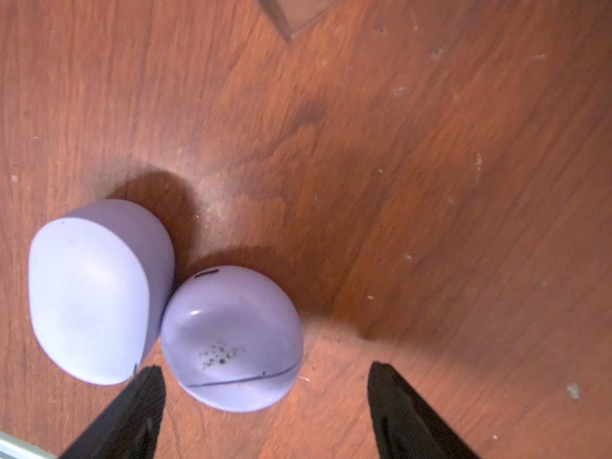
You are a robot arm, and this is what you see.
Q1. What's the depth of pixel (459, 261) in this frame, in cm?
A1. 10.2 centimeters

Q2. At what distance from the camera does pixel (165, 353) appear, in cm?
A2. 9.4 centimeters

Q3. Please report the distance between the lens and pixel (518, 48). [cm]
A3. 8.1 centimeters

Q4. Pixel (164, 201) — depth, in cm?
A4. 9.6 centimeters

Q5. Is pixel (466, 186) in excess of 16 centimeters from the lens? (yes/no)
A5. no

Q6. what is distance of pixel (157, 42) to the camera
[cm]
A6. 8.0 centimeters

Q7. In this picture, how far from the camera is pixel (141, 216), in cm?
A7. 8.7 centimeters

